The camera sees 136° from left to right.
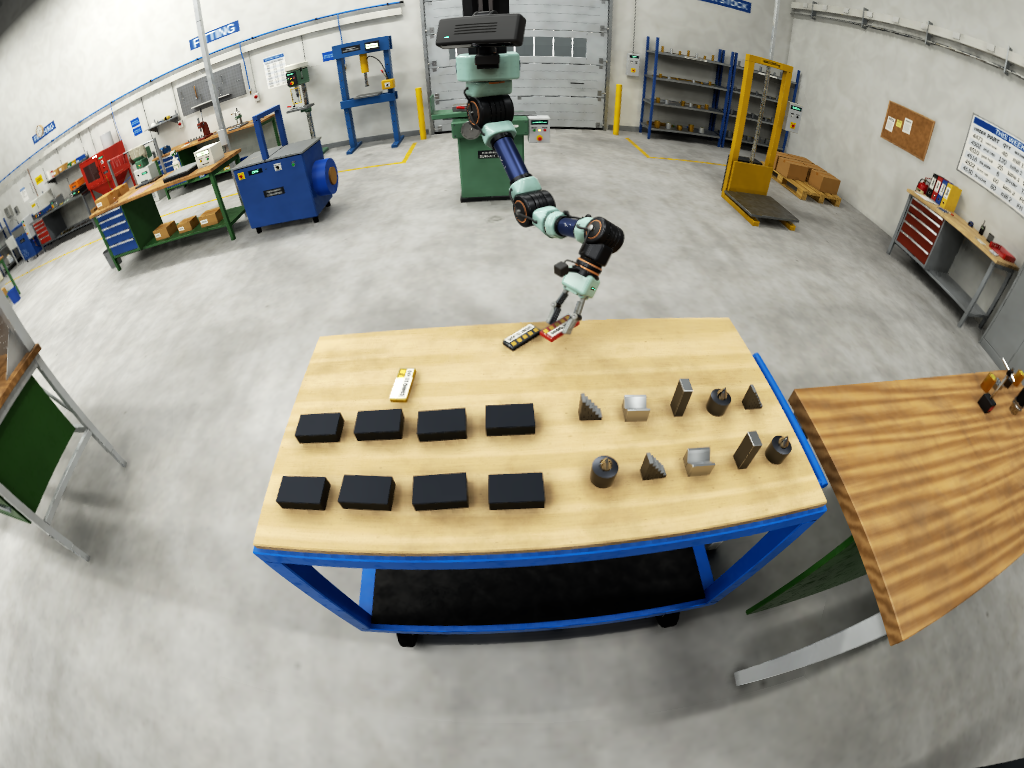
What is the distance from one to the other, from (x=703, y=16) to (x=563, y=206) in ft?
17.172

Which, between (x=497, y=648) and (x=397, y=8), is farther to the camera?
(x=397, y=8)

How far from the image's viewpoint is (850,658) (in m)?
1.178

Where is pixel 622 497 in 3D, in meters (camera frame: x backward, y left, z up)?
(-0.772, -0.207, -0.212)

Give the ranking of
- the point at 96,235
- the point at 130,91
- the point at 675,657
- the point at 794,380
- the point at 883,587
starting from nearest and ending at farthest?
1. the point at 883,587
2. the point at 675,657
3. the point at 794,380
4. the point at 130,91
5. the point at 96,235

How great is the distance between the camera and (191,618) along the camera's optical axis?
137.1cm

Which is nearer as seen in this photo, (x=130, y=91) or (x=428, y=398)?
(x=428, y=398)

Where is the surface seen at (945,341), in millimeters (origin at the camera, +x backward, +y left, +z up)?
(-2612, -4120, 404)

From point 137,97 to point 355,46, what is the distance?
4.824 metres

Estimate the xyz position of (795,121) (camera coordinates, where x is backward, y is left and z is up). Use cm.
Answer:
(-350.5, -320.1, 296.4)

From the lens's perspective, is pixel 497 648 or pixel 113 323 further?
pixel 113 323

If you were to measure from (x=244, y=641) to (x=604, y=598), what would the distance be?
1.475 metres

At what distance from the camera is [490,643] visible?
1417 mm

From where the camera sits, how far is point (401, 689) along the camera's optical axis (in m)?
1.280

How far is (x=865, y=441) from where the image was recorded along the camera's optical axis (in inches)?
34.74

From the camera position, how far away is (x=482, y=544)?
0.716m

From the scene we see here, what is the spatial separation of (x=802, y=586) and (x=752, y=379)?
0.807 meters

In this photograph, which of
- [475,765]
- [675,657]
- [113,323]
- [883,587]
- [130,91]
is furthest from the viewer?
[130,91]

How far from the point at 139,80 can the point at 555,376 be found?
32.174 ft

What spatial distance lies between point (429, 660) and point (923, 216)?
5.974 meters

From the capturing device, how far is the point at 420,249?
3435 mm

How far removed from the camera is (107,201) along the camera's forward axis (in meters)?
3.274

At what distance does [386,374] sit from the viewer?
101.1cm
